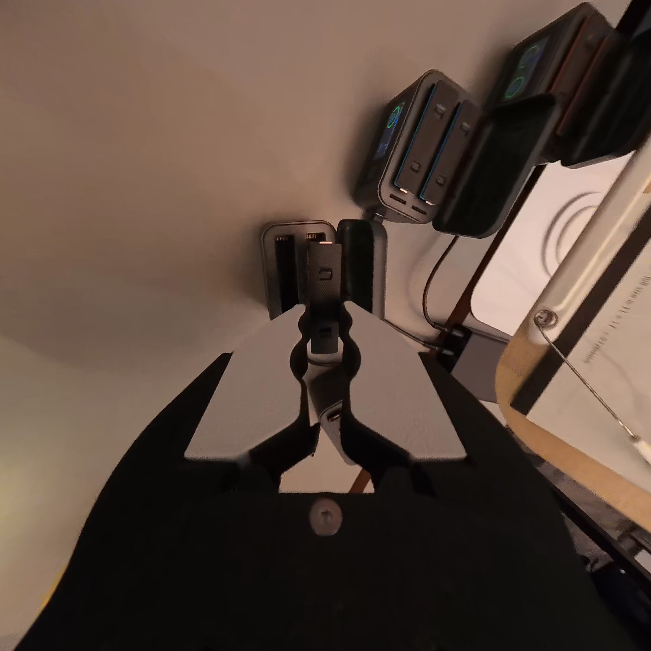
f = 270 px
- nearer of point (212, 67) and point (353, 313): point (353, 313)
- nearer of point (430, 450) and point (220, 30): point (430, 450)
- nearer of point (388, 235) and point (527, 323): point (527, 323)
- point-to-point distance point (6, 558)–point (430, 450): 0.416 metres
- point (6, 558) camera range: 0.254 metres
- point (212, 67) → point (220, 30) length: 0.020 metres
